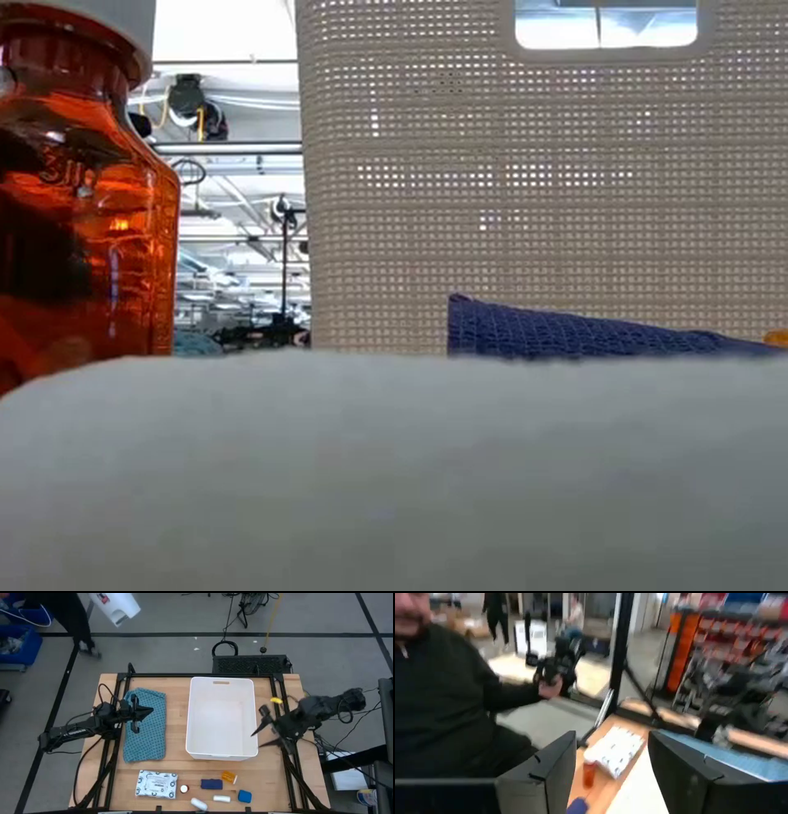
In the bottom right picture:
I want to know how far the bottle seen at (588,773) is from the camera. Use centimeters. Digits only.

50.6

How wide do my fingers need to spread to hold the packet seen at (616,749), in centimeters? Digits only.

10.6

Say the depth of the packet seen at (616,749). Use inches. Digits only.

23.2

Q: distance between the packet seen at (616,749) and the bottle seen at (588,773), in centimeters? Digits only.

12.4

